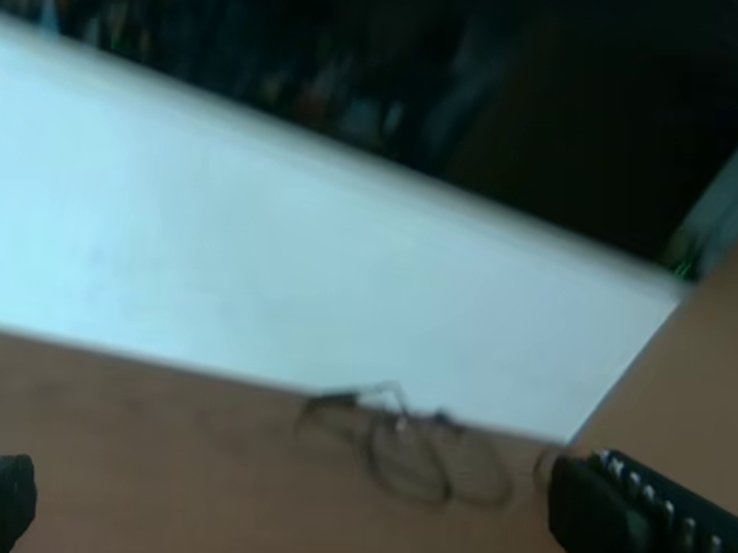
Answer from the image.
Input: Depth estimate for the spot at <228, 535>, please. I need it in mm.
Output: 676 millimetres, roughly.
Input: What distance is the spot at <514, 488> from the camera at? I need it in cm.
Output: The camera is 104.3 centimetres from the spot at <514, 488>.
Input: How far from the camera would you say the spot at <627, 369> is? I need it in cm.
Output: That's 123.7 centimetres.
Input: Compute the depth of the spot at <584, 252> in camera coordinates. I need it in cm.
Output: It's 105.5 centimetres away.
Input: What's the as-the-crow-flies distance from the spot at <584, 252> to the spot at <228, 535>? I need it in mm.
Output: Somewhere around 716 millimetres.
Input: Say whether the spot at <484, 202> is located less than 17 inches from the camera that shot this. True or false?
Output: false
